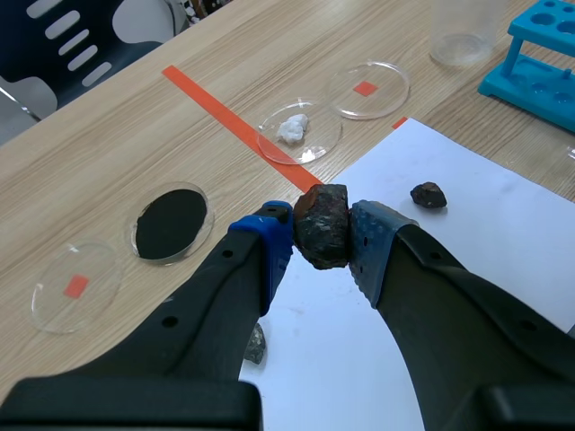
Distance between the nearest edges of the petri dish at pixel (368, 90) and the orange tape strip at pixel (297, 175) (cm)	7.5
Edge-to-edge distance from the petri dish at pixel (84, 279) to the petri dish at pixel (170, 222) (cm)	1.5
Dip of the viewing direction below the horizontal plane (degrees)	55
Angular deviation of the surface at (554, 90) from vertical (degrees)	89
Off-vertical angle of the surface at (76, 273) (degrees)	89
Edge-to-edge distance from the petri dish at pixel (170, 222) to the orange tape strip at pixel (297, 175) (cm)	6.7
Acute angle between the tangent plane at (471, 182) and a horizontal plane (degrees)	1
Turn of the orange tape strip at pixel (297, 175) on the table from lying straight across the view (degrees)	52
